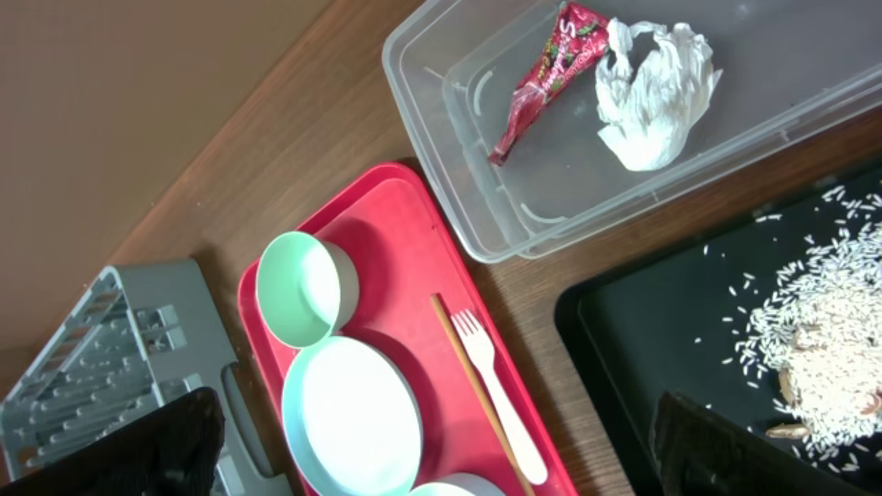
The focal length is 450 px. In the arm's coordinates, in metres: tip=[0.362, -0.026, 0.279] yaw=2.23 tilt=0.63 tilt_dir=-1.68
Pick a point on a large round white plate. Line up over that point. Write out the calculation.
Large round white plate: pixel (350, 412)
Where the gripper would land: (611, 290)
Error right in the image: about -0.263 m
Error up in the image: about -0.145 m
Image right, in the arm's axes = (cos(yaw), sin(yaw)) = (cos(2.23), sin(2.23)) = (-0.612, 0.790)
Image up, in the arm's axes = (-sin(yaw), cos(yaw)) = (-0.790, -0.612)
Move = error right * image right + error up * image up = -0.263 * (-0.612, 0.790) + (-0.145) * (-0.790, -0.612) = (0.276, -0.119) m
Target = tip + move = (0.362, -0.026) + (0.276, -0.119) = (0.638, -0.145) m
Distance to move = sqrt(0.276^2 + (-0.119)^2) = 0.301 m
Lined up before the move (within 0.02 m)? 0.301 >= 0.02, so no
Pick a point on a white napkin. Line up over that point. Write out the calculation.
White napkin: pixel (651, 109)
Where the gripper would land: (611, 290)
Error right in the image: about 0.030 m
Error up in the image: about 0.126 m
Image right, in the arm's axes = (cos(yaw), sin(yaw)) = (cos(2.23), sin(2.23)) = (-0.612, 0.790)
Image up, in the arm's axes = (-sin(yaw), cos(yaw)) = (-0.790, -0.612)
Move = error right * image right + error up * image up = 0.030 * (-0.612, 0.790) + 0.126 * (-0.790, -0.612) = (-0.118, -0.053) m
Target = tip + move = (0.362, -0.026) + (-0.118, -0.053) = (0.244, -0.079) m
Distance to move = sqrt((-0.118)^2 + (-0.053)^2) = 0.129 m
Lined up before the move (within 0.02 m)? 0.129 >= 0.02, so no
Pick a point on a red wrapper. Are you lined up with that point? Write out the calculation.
Red wrapper: pixel (576, 43)
Where the gripper would land: (611, 290)
Error right in the image: about -0.023 m
Error up in the image: about 0.190 m
Image right, in the arm's axes = (cos(yaw), sin(yaw)) = (cos(2.23), sin(2.23)) = (-0.612, 0.790)
Image up, in the arm's axes = (-sin(yaw), cos(yaw)) = (-0.790, -0.612)
Move = error right * image right + error up * image up = -0.023 * (-0.612, 0.790) + 0.190 * (-0.790, -0.612) = (-0.136, -0.134) m
Target = tip + move = (0.362, -0.026) + (-0.136, -0.134) = (0.226, -0.160) m
Distance to move = sqrt((-0.136)^2 + (-0.134)^2) = 0.191 m
Lined up (within 0.02 m)? 0.191 >= 0.02, so no
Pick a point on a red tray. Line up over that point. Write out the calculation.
Red tray: pixel (381, 222)
Where the gripper would land: (611, 290)
Error right in the image: about -0.221 m
Error up in the image: about 0.057 m
Image right, in the arm's axes = (cos(yaw), sin(yaw)) = (cos(2.23), sin(2.23)) = (-0.612, 0.790)
Image up, in the arm's axes = (-sin(yaw), cos(yaw)) = (-0.790, -0.612)
Move = error right * image right + error up * image up = -0.221 * (-0.612, 0.790) + 0.057 * (-0.790, -0.612) = (0.090, -0.209) m
Target = tip + move = (0.362, -0.026) + (0.090, -0.209) = (0.452, -0.235) m
Distance to move = sqrt(0.090^2 + (-0.209)^2) = 0.228 m
Lined up before the move (within 0.02 m)? 0.228 >= 0.02, so no
